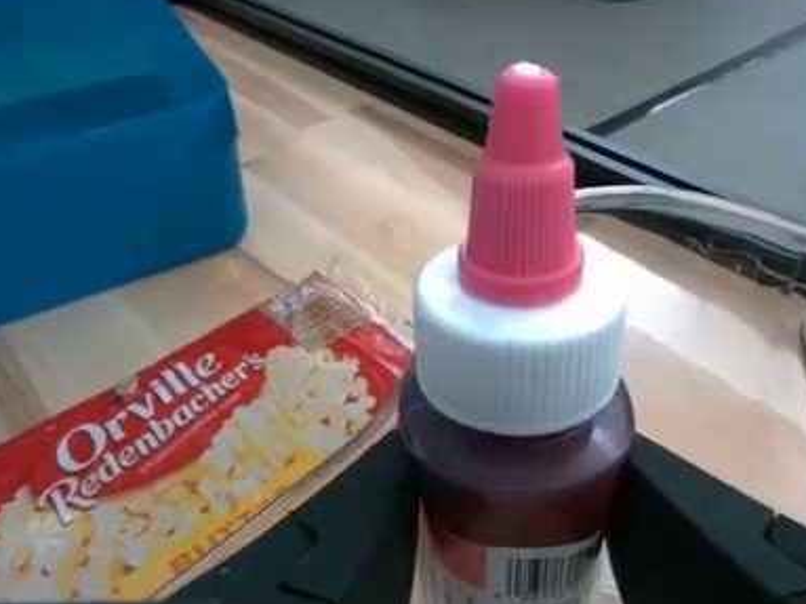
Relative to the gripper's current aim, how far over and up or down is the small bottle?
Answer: Left: 0.004 meters / up: 0.022 meters.
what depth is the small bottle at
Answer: Approx. 0.081 meters.
